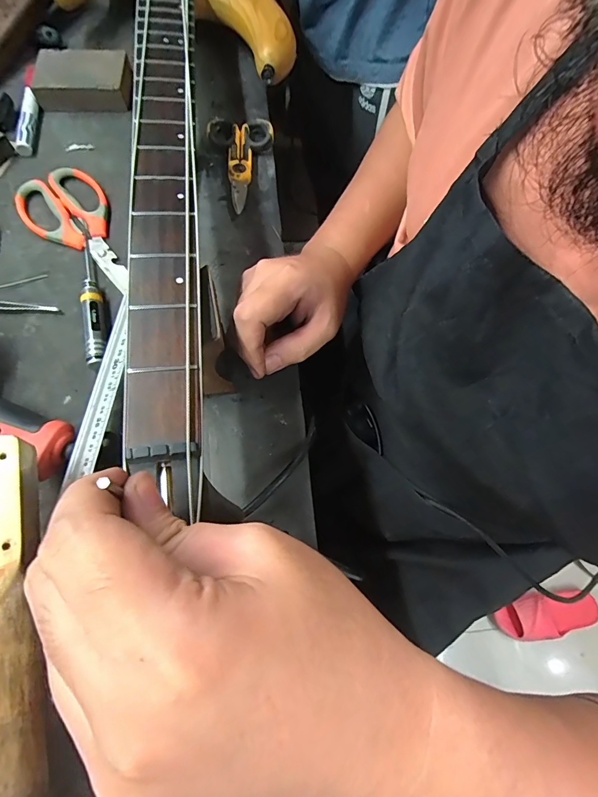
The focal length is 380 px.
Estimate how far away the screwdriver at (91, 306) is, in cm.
35.4
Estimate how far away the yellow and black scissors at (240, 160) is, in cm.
42.5
